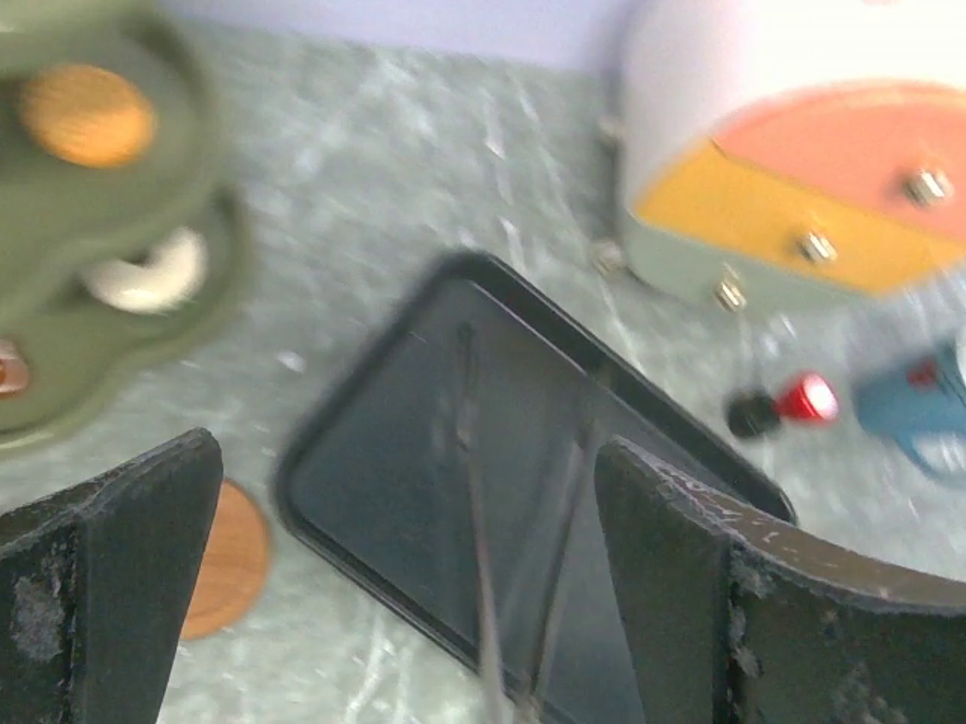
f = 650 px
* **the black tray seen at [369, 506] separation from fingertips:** 27.9 centimetres
